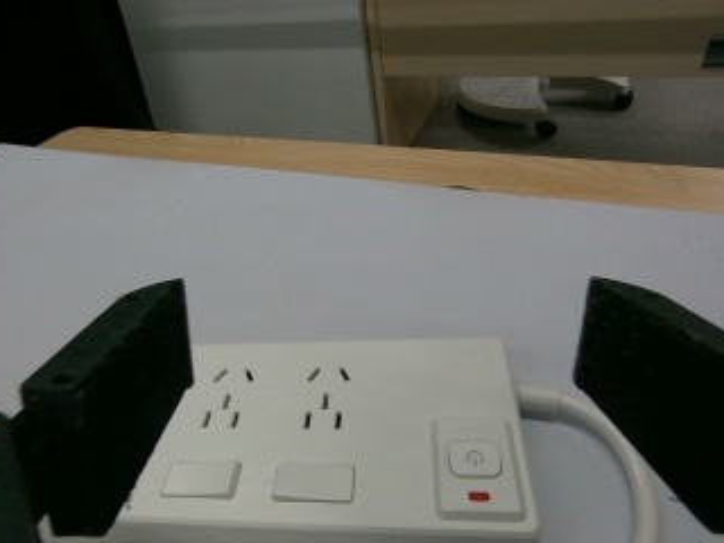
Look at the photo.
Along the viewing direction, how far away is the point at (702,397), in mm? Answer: About 74mm.
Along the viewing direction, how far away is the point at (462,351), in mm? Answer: About 218mm.
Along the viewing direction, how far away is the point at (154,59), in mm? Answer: About 1587mm.
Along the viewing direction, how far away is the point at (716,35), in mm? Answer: About 1124mm.
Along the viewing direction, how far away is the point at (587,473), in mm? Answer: About 195mm.
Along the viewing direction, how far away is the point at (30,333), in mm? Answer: About 299mm.
